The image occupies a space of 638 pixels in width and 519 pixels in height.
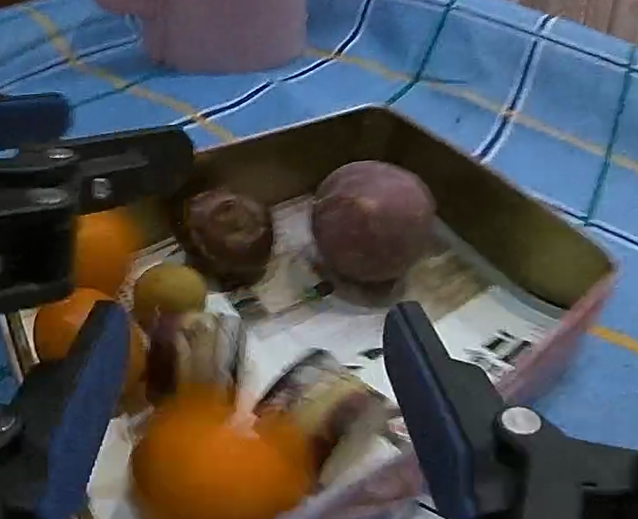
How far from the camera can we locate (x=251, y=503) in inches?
4.87

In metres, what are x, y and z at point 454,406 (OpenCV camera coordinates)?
(0.023, 0.025, 0.088)

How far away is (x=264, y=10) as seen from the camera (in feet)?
1.237

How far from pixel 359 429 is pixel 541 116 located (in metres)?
0.294

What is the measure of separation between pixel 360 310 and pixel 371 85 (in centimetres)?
22.2

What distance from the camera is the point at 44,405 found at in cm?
8.0

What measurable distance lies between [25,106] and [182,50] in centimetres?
24.9

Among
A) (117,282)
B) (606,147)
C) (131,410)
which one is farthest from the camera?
(606,147)

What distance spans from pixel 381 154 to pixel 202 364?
15.6 cm

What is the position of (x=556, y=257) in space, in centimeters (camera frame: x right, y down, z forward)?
(9.9, 0.2, 21.3)

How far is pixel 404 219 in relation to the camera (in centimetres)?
20.6

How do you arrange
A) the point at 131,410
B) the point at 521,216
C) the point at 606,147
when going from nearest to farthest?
the point at 131,410
the point at 521,216
the point at 606,147

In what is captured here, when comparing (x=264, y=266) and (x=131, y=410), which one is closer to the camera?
(x=131, y=410)

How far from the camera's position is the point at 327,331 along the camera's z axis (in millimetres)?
214

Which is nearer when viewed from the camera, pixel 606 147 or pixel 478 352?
pixel 478 352

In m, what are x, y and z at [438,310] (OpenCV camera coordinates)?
(0.051, 0.022, 0.227)

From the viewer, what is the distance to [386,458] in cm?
12.7

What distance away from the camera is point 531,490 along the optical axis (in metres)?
0.069

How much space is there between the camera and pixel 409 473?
0.144 meters

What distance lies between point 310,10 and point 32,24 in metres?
0.255

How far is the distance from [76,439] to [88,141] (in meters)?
0.073

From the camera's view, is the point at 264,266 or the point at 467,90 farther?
the point at 467,90

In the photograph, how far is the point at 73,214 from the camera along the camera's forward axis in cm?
8.7
